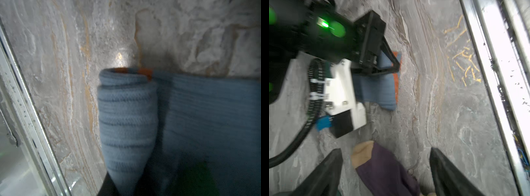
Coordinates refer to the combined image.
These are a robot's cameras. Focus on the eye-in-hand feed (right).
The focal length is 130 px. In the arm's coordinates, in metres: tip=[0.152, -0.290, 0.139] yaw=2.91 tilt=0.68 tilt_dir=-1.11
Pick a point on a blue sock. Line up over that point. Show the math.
Blue sock: at (377, 90)
Spot straight below the gripper: (423, 119)
Gap right in the picture ≈ -0.088 m
Gap up in the picture ≈ 0.048 m
Picture right, in the arm's axes = (cos(yaw), sin(yaw)) = (cos(2.91), sin(2.91)) = (-0.973, 0.230)
Picture up, in the arm's axes = (-sin(yaw), cos(yaw)) = (-0.230, -0.973)
Move = gap right × picture right + gap up × picture up = -0.088 × (-0.973, 0.230) + 0.048 × (-0.230, -0.973) = (0.075, -0.067) m
Goal = tip + move = (0.152, -0.290) + (0.075, -0.067) = (0.227, -0.357) m
Distance to move = √(0.075² + (-0.067)²) = 0.101 m
Lined up before the move (within 0.02 m)? 0.101 ≥ 0.02, so no
